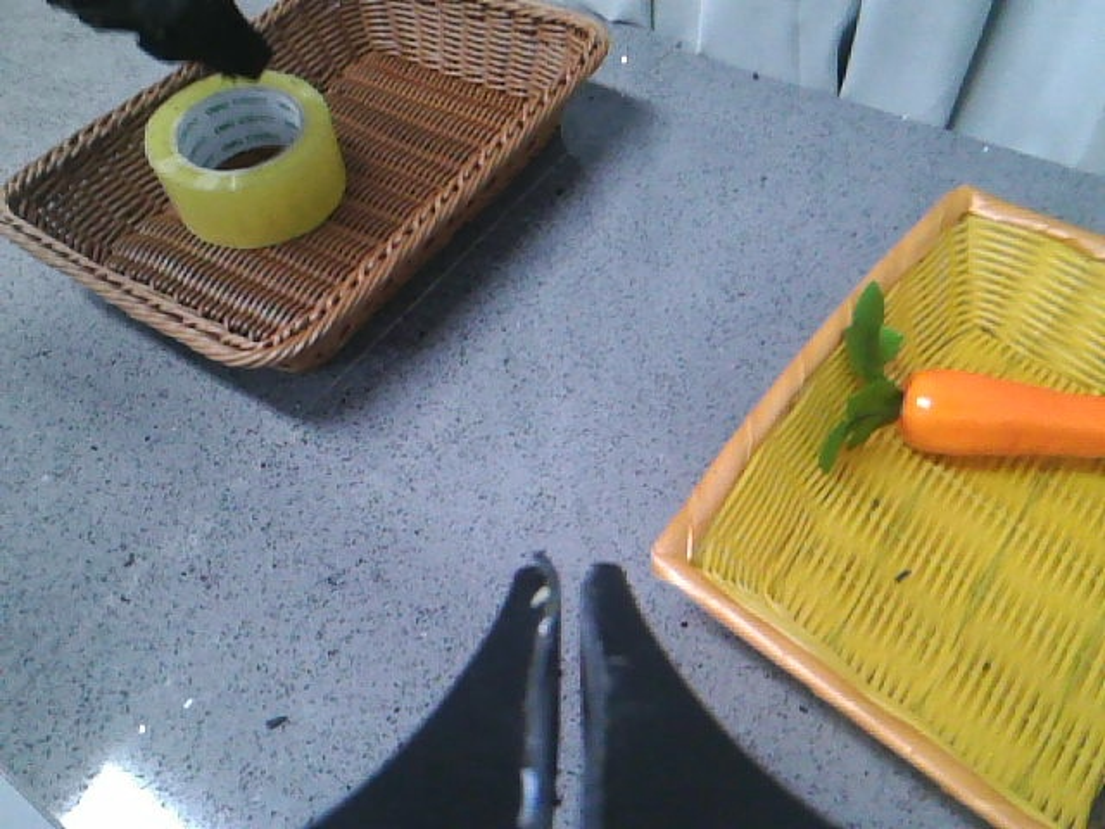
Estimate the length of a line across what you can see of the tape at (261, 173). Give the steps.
Physical span ≈ 10.6 cm
Opposite edges: (163, 187), (333, 130)
Span in the image = √((333 - 163)² + (187 - 130)²) = 179 px
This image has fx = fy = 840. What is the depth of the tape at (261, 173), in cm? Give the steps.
Distance from the camera = focal length · physical span / span in the image = 840 · 10.6 / 179 = 49.7 cm
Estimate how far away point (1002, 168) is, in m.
0.563
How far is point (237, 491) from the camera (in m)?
0.441
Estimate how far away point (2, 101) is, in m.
0.668
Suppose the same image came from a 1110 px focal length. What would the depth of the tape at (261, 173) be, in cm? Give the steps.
Distance from the camera = focal length · physical span / span in the image = 1110 · 10.6 / 179 = 65.7 cm
